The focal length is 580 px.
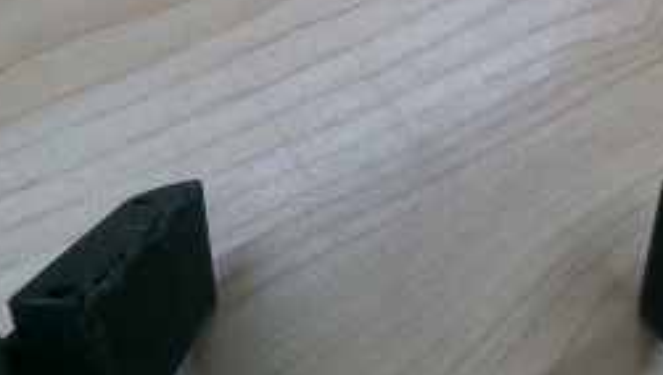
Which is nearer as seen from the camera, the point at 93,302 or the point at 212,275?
the point at 93,302

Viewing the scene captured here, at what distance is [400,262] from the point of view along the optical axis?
10.4cm

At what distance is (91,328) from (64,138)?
2.64 inches

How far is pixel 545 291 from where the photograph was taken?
99 mm

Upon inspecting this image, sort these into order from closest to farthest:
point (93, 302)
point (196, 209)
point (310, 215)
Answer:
point (93, 302) → point (196, 209) → point (310, 215)

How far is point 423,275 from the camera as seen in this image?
4.03 inches

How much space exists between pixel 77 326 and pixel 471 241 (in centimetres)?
6.7

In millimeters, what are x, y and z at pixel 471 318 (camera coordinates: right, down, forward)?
(25, 23, 98)

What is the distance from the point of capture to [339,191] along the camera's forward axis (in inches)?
4.35

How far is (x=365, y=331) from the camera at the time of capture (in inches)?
3.90

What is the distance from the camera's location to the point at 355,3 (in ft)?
0.421

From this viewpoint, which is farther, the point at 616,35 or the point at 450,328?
the point at 616,35

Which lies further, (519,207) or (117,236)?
(519,207)

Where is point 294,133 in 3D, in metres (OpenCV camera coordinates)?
(-0.007, -0.010, 0.116)

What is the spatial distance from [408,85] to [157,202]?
5.8cm

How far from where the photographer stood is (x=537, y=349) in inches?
3.75

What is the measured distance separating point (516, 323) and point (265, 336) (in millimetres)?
44

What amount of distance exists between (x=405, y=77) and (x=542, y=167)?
34mm

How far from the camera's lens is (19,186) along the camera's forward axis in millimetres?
116

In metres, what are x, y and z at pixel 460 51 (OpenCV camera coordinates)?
(0.028, -0.029, 0.121)

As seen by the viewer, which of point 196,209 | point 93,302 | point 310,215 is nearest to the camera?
point 93,302

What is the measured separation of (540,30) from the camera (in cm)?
12.2
